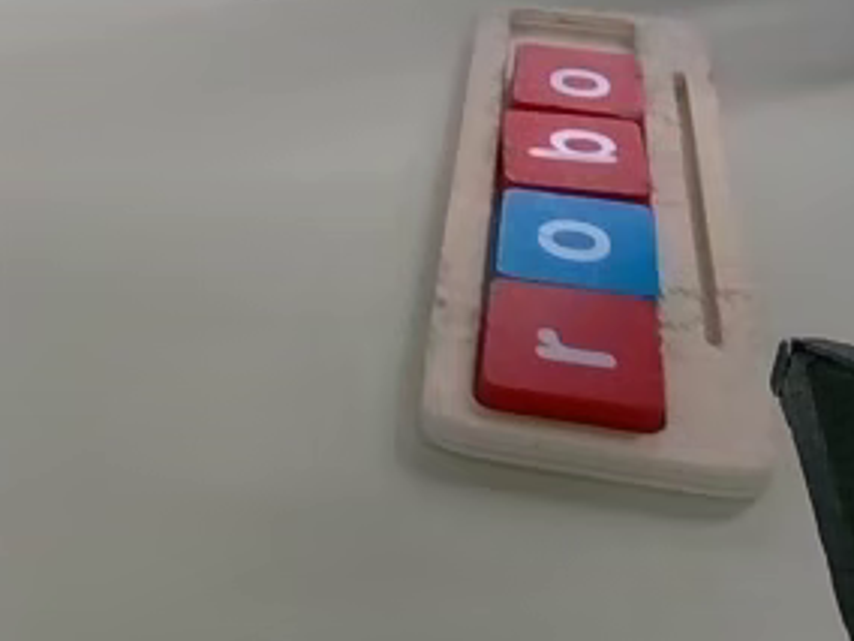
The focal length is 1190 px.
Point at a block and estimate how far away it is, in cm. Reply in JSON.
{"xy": [575, 356], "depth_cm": 20.0}
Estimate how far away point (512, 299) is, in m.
0.21
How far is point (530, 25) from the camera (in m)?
0.31
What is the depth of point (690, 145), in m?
0.27
